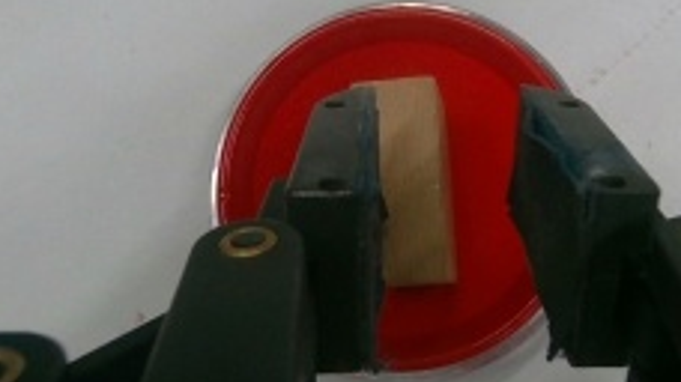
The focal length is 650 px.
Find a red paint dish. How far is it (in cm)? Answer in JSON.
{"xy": [449, 323], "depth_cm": 12.9}
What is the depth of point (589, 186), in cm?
7.8
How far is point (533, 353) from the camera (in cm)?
13.9
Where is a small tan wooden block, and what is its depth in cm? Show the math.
Pixel: (419, 243)
Endpoints: (399, 78), (425, 285)
Apparent size = sqrt((425 - 399)**2 + (285 - 78)**2) = 209 px
Physical size ~ 3.4 cm
Distance from the camera = focal length * physical size / apparent size = 650 * 3.4 / 209 = 10.6 cm
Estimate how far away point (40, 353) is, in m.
0.061
